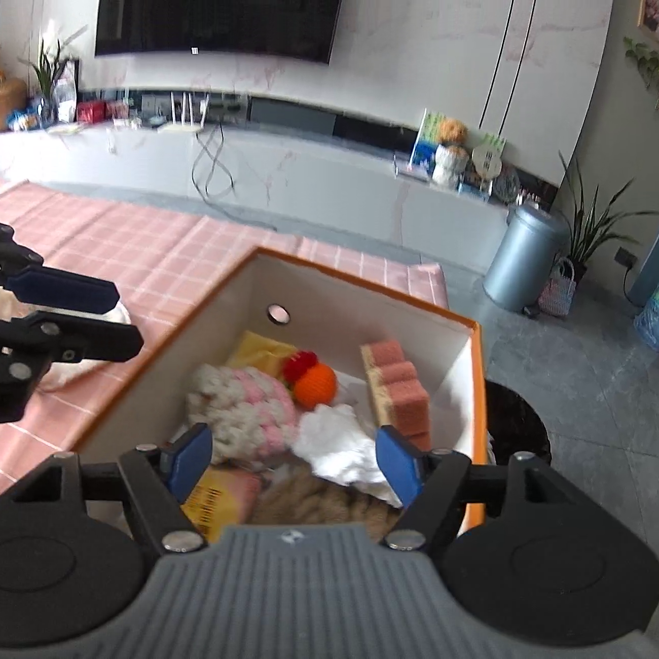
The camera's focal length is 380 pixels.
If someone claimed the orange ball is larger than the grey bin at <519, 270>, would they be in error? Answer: yes
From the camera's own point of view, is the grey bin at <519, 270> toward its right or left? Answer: right
